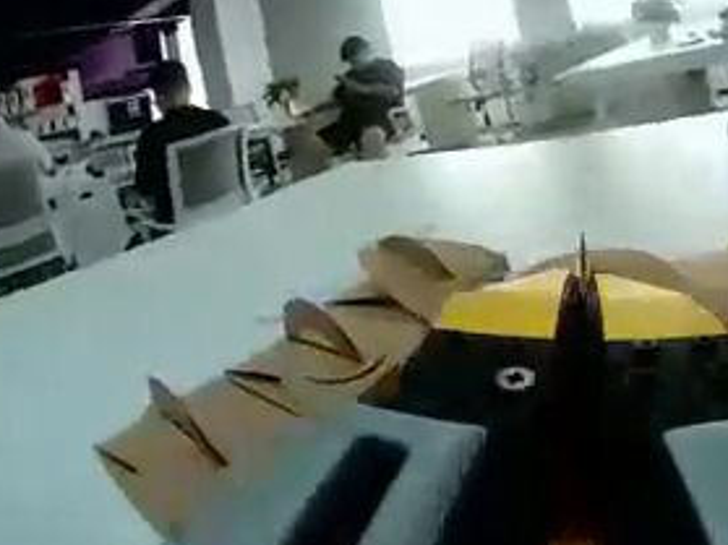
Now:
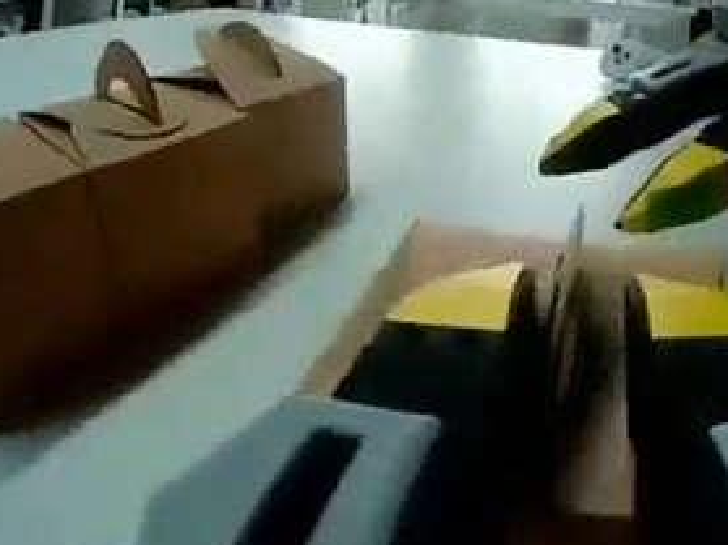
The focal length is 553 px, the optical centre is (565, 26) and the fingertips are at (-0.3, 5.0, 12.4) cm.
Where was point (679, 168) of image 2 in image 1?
out of view
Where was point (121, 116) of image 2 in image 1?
[321, 359]
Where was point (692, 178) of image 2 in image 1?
out of view
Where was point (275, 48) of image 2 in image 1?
[436, 252]
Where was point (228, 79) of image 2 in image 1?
[401, 293]
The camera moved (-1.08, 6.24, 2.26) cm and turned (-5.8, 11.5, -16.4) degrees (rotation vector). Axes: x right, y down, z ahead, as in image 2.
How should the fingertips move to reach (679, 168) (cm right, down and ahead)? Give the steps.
Match in image 1: out of view, so can't triangulate
Depth by eye ≈ 20.8 cm
Right of the camera ≈ 4.5 cm
Down from the camera ≈ 5.6 cm
From the fingertips = (right, down, depth) − fingertips = (4.5, 5.6, 20.8) − (-0.3, 5.0, 12.4) = (4.8, 0.6, 8.4) cm
Would closing now pinch that exact spot? no
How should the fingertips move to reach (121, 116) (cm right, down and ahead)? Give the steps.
Match in image 1: (321, 359)
Lens distortion: too large to triangulate
Depth by eye ≈ 18.6 cm
Right of the camera ≈ -19.9 cm
Down from the camera ≈ 4.0 cm
From the fingertips = (right, down, depth) − fingertips = (-19.9, 4.0, 18.6) − (-0.3, 5.0, 12.4) = (-19.6, -1.0, 6.2) cm
Would closing now pinch that exact spot? no
